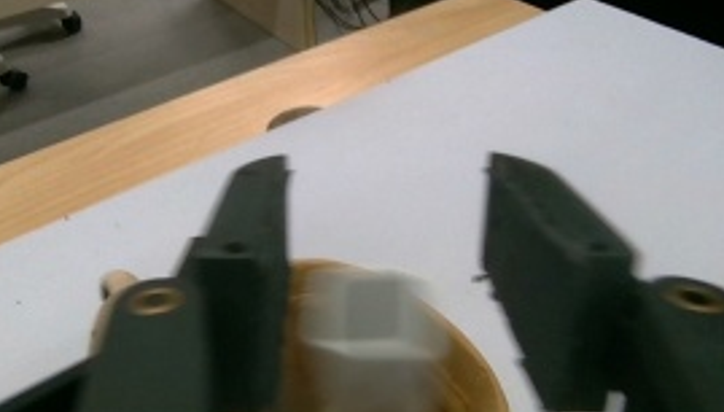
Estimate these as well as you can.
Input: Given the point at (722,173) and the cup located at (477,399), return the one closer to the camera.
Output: The cup located at (477,399).
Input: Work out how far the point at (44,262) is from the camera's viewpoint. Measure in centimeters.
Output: Approx. 25.2 centimetres.
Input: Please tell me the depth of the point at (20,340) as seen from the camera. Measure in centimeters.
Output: Approx. 22.2 centimetres.
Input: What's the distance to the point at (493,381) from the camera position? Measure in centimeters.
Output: Approx. 12.7 centimetres.
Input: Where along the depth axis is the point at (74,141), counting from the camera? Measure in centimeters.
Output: Approx. 34.9 centimetres.
